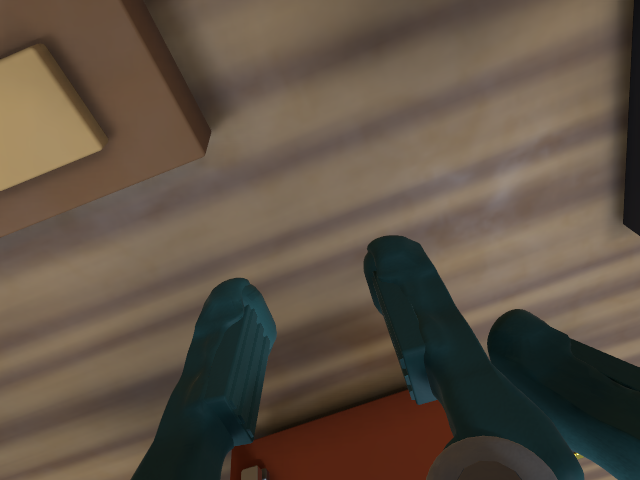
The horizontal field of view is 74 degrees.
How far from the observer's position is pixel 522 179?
272 millimetres

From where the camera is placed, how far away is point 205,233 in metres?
0.265

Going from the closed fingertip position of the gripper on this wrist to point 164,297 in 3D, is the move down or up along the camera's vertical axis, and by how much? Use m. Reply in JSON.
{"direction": "down", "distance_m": 0.024}

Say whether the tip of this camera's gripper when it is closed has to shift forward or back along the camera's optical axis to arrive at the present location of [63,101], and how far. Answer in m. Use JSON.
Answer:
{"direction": "forward", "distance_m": 0.049}

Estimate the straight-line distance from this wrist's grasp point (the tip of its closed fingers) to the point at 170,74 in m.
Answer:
0.133

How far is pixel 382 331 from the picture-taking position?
0.331 m

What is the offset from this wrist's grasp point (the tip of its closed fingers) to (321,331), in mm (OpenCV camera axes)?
(2, 54, 201)

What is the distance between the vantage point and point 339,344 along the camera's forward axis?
333 millimetres

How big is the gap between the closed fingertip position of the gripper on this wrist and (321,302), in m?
0.188

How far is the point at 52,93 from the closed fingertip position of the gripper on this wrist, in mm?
136

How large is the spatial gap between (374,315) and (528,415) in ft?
0.841

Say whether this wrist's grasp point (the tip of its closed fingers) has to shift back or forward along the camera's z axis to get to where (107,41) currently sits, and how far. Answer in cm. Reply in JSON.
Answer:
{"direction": "forward", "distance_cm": 5.0}

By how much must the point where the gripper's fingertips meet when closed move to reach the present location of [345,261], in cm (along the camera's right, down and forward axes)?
(1.8, 0.0, 16.8)

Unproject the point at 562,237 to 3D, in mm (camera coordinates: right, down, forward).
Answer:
(171, -2, 302)

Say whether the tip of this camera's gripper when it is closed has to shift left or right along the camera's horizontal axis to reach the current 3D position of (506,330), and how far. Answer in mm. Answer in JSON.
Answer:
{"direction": "right", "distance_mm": 43}

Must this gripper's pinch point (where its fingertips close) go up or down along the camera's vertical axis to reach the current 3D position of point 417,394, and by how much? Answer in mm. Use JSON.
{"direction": "down", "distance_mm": 17}

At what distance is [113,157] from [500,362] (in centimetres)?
18.2

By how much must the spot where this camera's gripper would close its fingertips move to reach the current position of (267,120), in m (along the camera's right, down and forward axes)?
(-0.028, -0.079, 0.110)

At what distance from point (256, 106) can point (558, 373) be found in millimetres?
190

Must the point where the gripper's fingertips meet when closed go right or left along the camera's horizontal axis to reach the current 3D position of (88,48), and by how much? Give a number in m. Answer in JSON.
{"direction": "left", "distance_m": 0.093}
